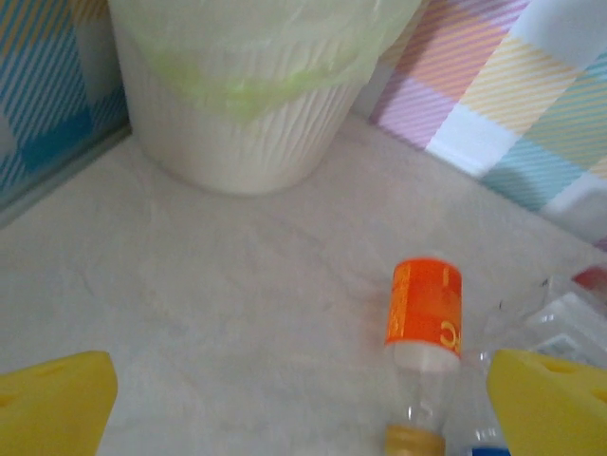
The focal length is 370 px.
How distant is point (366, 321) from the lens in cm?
33.0

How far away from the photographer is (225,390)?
0.265 metres

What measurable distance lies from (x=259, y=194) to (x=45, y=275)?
0.637ft

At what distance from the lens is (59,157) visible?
0.386 meters

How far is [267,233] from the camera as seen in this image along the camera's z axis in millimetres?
356

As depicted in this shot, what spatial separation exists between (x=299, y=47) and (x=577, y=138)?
374 millimetres

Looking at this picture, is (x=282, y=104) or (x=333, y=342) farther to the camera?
(x=333, y=342)

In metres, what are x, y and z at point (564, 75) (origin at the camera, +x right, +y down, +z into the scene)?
(0.283, -0.163, 0.391)

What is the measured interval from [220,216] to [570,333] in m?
0.303

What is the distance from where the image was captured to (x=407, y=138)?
1.672 feet

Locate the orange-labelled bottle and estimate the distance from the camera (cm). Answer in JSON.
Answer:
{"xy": [423, 303], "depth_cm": 28.9}

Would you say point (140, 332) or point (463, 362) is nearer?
point (140, 332)

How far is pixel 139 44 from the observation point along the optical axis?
255 millimetres

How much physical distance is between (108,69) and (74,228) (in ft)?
0.656

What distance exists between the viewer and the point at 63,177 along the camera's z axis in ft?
1.119

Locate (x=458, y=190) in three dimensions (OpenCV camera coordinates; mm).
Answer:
(207, -50, 479)

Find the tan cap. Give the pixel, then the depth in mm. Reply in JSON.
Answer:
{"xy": [414, 439], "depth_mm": 241}

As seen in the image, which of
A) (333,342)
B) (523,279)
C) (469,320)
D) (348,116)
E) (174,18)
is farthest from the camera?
(348,116)

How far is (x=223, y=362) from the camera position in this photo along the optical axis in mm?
276
